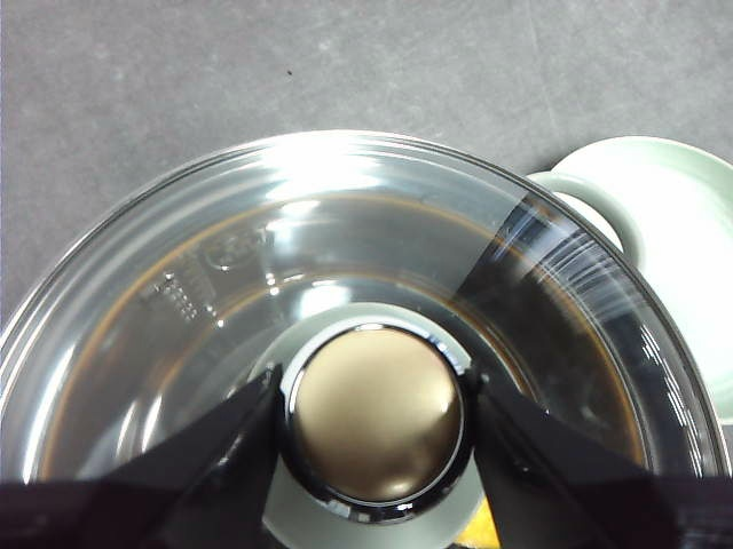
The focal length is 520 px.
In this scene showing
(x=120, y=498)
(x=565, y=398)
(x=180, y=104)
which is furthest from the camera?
(x=180, y=104)

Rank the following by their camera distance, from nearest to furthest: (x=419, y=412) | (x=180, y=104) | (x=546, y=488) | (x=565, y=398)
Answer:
(x=546, y=488) → (x=419, y=412) → (x=565, y=398) → (x=180, y=104)

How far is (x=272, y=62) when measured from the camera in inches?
16.31

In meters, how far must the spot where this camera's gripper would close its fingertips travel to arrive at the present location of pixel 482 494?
0.040

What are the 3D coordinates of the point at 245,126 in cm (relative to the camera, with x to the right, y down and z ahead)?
(-9.6, -11.1, 38.6)

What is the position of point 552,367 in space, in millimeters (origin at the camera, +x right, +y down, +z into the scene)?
(70, 37, 207)

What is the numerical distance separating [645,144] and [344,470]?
377mm

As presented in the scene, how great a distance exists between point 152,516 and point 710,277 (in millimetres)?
400

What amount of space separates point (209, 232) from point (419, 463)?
0.136 metres

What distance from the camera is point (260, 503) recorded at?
116mm

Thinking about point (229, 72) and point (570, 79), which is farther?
point (570, 79)

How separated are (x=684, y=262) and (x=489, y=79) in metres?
0.205

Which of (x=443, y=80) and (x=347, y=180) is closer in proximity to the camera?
(x=347, y=180)

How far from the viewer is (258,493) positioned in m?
0.112

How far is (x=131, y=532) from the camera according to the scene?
0.217 ft

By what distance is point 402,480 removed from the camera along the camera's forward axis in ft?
0.348

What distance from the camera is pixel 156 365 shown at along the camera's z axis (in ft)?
0.692

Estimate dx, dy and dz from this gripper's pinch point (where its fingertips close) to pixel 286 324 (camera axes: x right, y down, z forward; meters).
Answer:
(-0.038, -0.005, 0.094)

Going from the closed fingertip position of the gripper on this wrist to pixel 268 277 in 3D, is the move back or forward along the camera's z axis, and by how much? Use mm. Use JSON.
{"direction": "forward", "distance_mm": 90}

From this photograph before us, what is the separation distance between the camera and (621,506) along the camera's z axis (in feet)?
0.219

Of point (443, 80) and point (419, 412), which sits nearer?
point (419, 412)

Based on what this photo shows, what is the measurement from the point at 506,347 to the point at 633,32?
39.7 cm

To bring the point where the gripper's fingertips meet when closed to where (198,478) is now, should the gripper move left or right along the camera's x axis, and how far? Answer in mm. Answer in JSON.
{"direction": "left", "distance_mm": 28}

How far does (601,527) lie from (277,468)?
0.079 metres

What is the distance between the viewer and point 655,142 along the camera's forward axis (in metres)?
0.389

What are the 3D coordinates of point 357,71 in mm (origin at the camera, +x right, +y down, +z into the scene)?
(-14, -164, 419)

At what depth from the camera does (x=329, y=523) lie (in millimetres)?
125
